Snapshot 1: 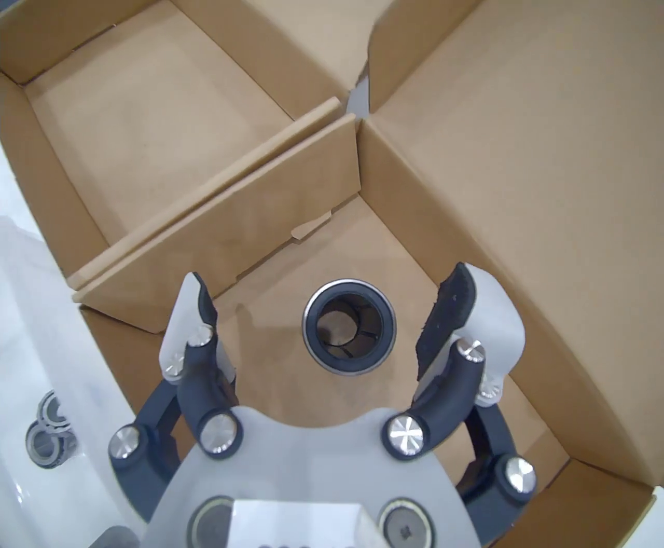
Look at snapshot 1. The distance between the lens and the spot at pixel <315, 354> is thirteen centimetres.
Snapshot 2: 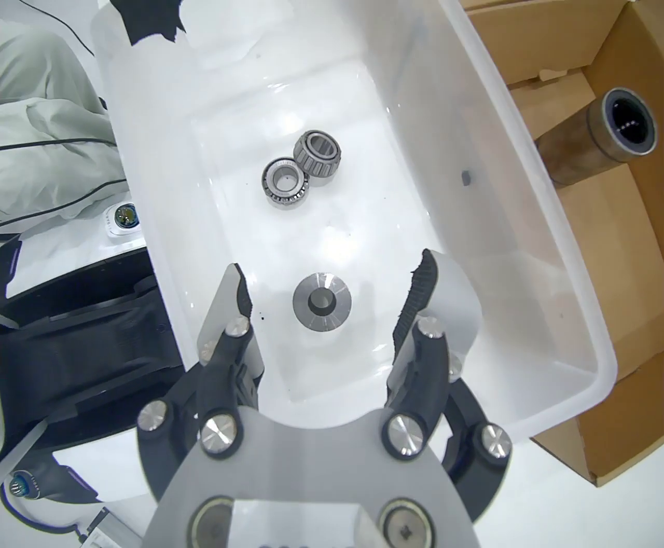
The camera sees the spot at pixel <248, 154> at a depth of twenty-one centimetres.
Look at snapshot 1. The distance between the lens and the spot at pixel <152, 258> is fifteen centimetres.
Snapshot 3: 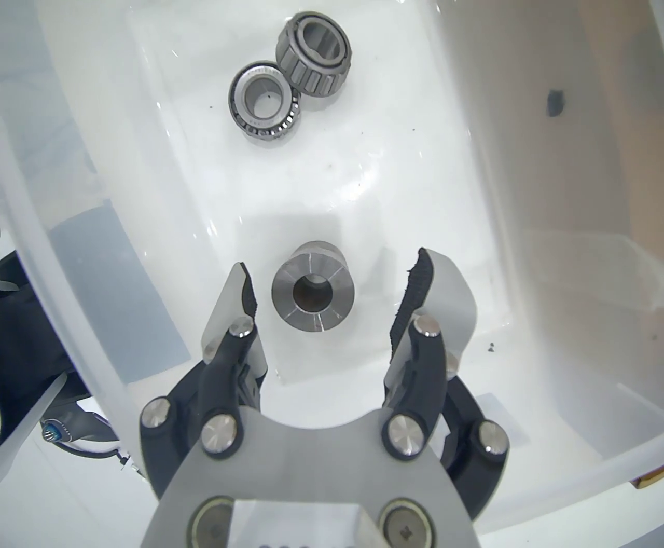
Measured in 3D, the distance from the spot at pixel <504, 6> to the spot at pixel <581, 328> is fifteen centimetres.
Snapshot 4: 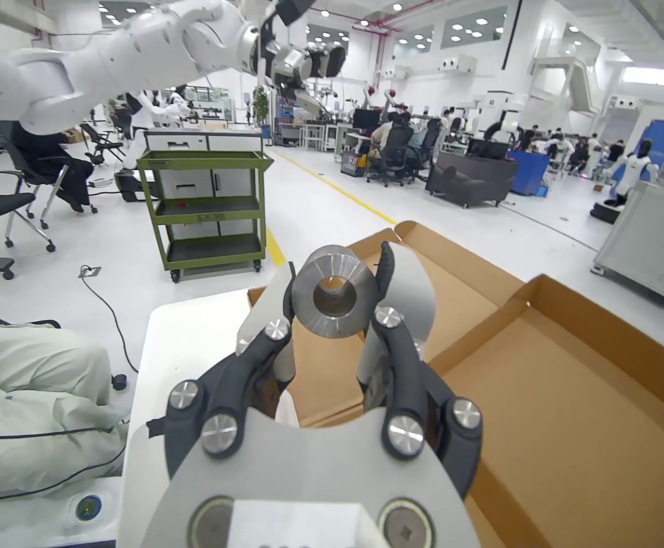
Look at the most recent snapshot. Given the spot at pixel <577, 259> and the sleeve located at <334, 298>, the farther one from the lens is the spot at pixel <577, 259>.
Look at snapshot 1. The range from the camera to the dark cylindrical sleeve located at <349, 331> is nineteen centimetres.
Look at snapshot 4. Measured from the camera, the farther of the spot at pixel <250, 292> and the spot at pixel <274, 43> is the spot at pixel <250, 292>.
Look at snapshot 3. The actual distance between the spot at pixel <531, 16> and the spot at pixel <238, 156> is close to fifteen centimetres.
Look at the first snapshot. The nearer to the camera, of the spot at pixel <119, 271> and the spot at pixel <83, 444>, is the spot at pixel <119, 271>.
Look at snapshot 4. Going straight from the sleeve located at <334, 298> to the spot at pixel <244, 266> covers one hundred seventy-nine centimetres.
